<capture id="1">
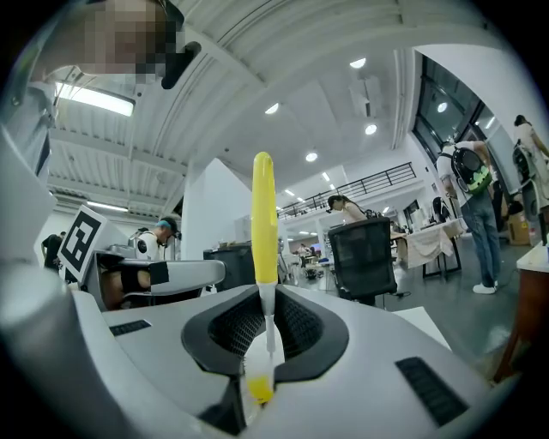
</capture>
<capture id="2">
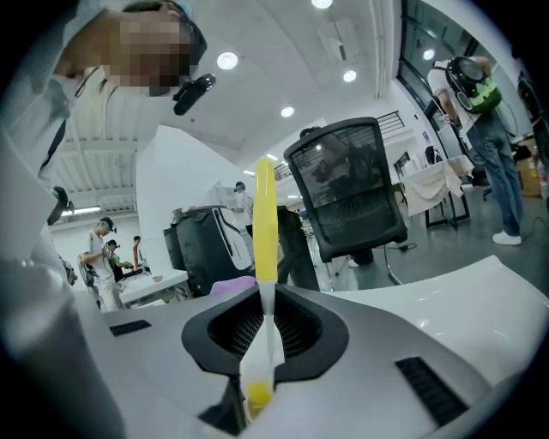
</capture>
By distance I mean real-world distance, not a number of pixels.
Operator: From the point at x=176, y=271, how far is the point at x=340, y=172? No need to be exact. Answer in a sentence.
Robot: distance from the point at x=176, y=271 to the point at x=340, y=172 is roughly 136 cm
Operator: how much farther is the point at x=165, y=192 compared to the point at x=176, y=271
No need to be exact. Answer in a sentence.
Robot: The point at x=165, y=192 is farther from the camera than the point at x=176, y=271 by 100 cm.
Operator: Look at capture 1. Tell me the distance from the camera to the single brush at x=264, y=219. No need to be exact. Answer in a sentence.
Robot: The range from the camera to the single brush at x=264, y=219 is 8 cm.
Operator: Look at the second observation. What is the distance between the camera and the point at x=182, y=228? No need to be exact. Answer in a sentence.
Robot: Seen from the camera, the point at x=182, y=228 lies at a depth of 121 cm.
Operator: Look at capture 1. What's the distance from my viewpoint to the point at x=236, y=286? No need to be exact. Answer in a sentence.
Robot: The point at x=236, y=286 lies at roughly 137 cm from the camera.
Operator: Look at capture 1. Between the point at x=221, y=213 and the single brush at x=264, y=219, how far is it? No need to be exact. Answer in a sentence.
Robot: The distance of the single brush at x=264, y=219 from the point at x=221, y=213 is about 309 cm.
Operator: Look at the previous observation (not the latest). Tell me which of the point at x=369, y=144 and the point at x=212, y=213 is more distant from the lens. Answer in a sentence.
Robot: Out of the point at x=369, y=144 and the point at x=212, y=213, the one further from the camera is the point at x=369, y=144.
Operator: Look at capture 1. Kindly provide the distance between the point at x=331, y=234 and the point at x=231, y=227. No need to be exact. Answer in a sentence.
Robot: In the real scene, the point at x=331, y=234 and the point at x=231, y=227 are separated by 261 cm, point to point.
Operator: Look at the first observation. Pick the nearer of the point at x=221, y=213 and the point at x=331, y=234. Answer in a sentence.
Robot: Between the point at x=221, y=213 and the point at x=331, y=234, the lens is nearest to the point at x=331, y=234.
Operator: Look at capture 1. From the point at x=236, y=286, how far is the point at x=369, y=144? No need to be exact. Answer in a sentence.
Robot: The distance separating the point at x=236, y=286 and the point at x=369, y=144 is roughly 762 cm.
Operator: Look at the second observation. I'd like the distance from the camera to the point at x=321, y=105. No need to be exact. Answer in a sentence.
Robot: The z-distance from the camera to the point at x=321, y=105 is 437 cm.
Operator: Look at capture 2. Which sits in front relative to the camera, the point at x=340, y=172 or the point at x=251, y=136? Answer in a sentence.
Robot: Comparing the point at x=340, y=172 with the point at x=251, y=136, the nearer to the camera is the point at x=340, y=172.
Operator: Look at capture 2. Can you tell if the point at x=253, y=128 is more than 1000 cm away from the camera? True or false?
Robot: false
